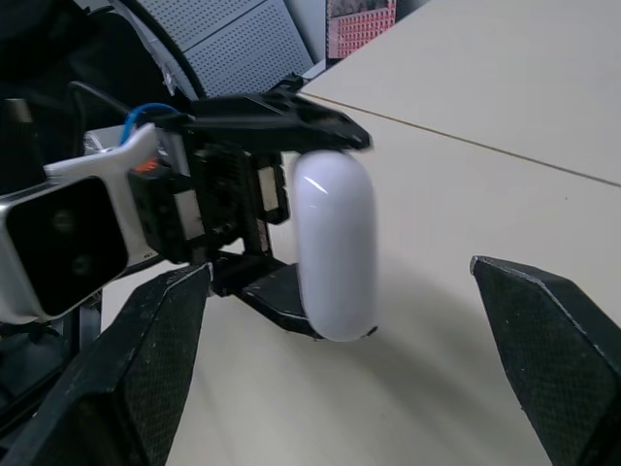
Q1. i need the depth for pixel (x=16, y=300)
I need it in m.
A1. 0.127 m.

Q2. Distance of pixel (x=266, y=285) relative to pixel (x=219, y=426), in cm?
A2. 13.6 cm.

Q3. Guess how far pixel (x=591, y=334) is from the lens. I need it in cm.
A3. 6.1 cm.

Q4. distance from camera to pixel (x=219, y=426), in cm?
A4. 24.2 cm.

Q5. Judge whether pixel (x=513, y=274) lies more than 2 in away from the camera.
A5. Yes.

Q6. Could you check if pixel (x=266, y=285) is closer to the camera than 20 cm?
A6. Yes.

